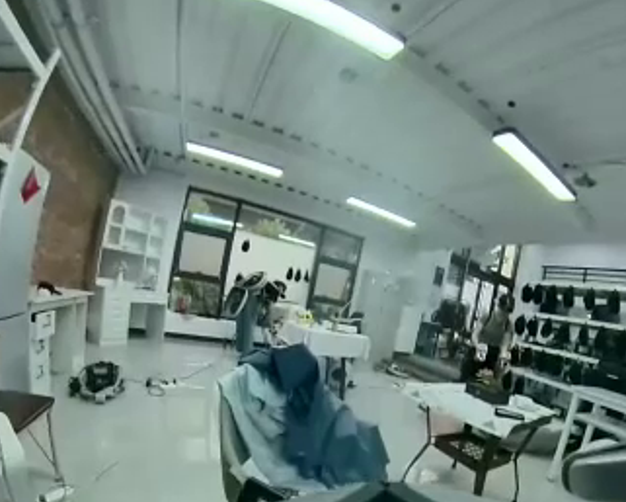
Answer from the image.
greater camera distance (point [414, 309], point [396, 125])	point [414, 309]
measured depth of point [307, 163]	3.98 m
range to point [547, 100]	1.75 m
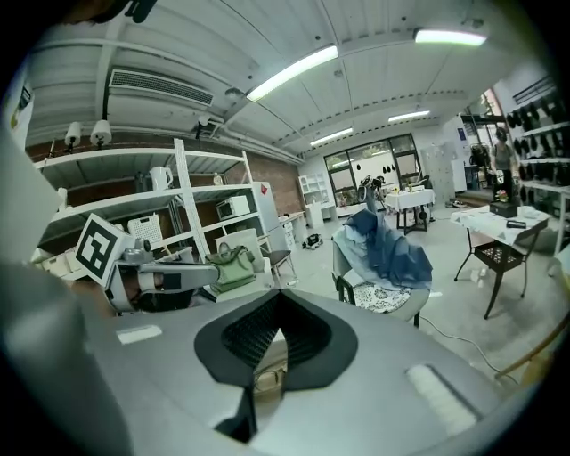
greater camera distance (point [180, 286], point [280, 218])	point [280, 218]
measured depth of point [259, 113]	2.11 m
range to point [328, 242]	2.72 m
